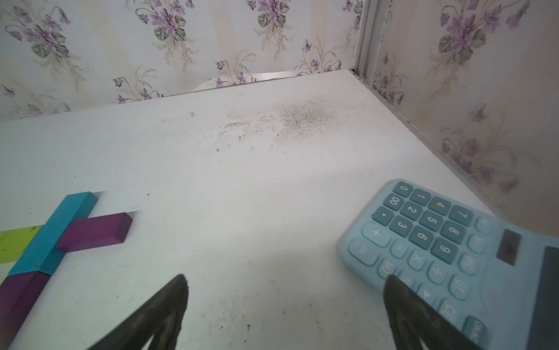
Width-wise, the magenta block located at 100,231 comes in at 33 millimeters.
